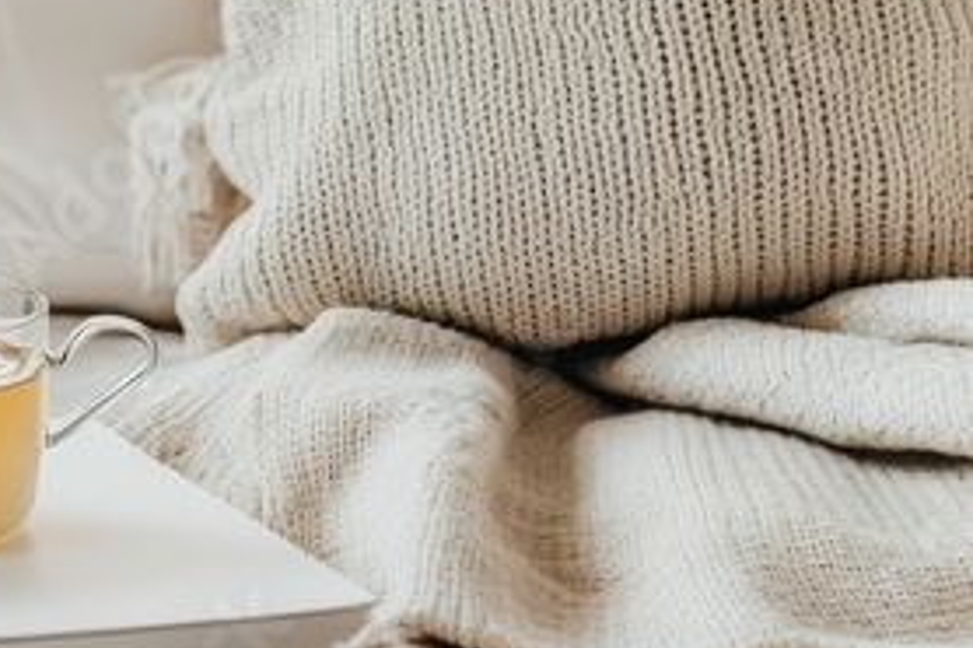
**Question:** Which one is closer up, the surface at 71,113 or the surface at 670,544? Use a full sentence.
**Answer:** Comparing the surface at 71,113 with the surface at 670,544, the nearer to the camera is the surface at 670,544.

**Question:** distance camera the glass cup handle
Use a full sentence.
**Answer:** The distance from the camera to the glass cup handle is 1.40 m.

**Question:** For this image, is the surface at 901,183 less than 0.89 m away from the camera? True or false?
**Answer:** false

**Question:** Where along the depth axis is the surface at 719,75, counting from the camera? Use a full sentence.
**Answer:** Looking through the camera, the surface at 719,75 is about 1.54 m away.

